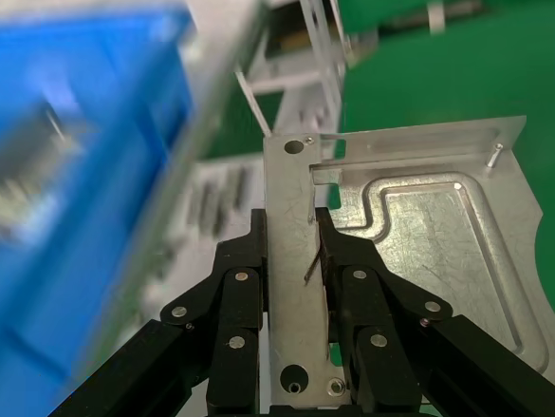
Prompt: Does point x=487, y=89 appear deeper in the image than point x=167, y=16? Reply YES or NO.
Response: YES

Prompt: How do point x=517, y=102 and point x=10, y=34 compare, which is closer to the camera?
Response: point x=10, y=34

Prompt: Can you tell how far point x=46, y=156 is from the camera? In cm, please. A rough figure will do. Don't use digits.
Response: twenty-nine centimetres

